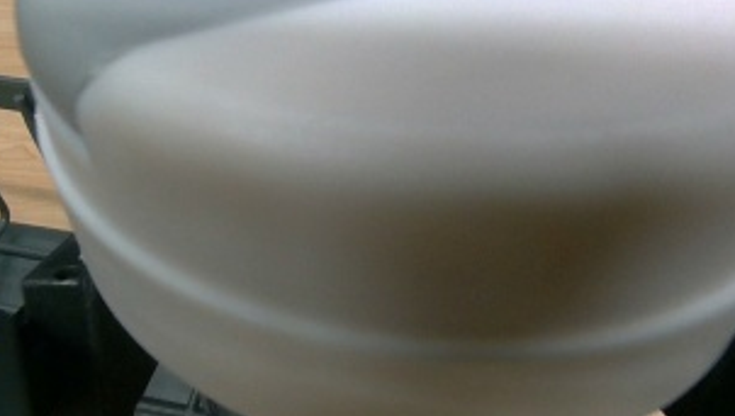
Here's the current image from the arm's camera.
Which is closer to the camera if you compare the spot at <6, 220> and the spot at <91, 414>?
It's the spot at <91, 414>.

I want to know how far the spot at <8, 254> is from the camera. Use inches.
Its depth is about 6.5 inches.

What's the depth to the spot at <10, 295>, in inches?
6.5 inches.

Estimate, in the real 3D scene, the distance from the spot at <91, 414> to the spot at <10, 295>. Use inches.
~4.7 inches

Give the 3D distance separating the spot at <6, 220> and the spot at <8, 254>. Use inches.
About 0.5 inches apart.

